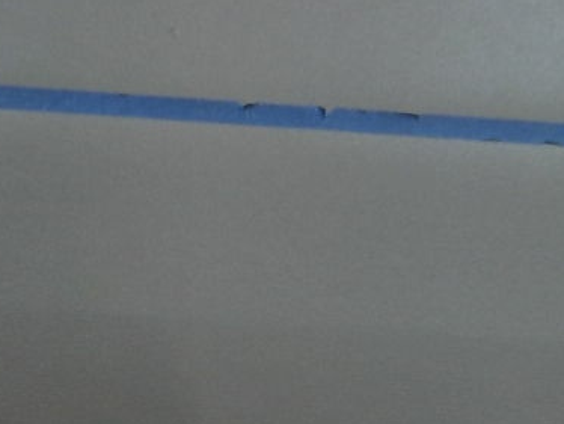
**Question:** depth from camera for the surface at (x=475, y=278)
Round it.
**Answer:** about 26 cm

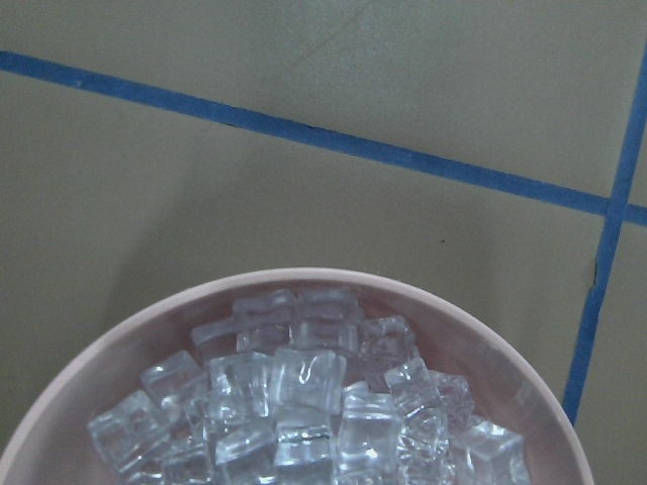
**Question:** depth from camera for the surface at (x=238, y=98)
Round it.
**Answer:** about 24 cm

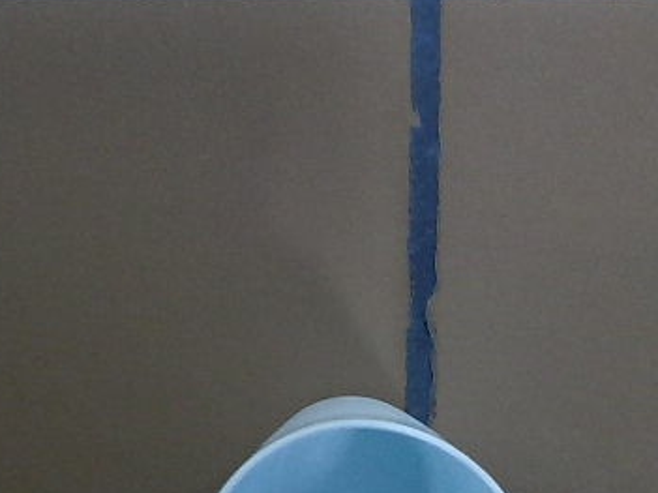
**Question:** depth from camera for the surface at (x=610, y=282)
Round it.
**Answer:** about 28 cm

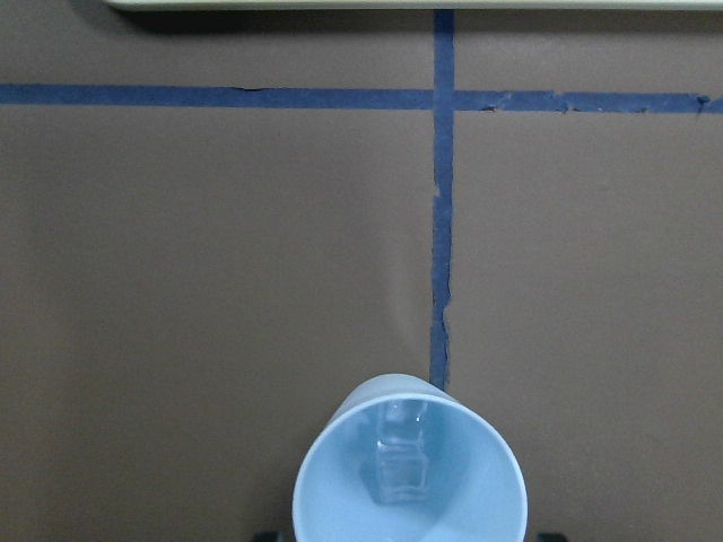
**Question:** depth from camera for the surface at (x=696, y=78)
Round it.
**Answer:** about 25 cm

